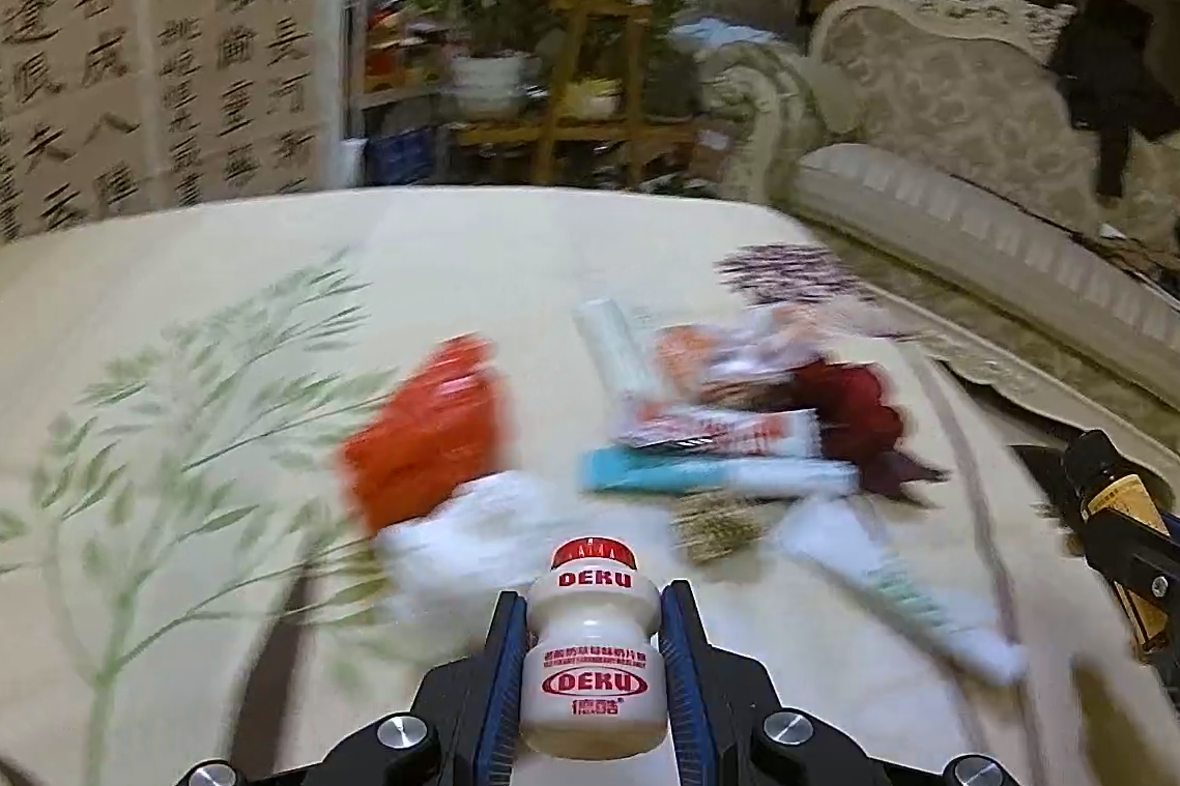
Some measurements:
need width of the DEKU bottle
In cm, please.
2.2 centimetres.
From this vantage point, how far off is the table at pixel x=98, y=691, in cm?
13.0 centimetres.
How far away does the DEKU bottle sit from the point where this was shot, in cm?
10.1 centimetres.
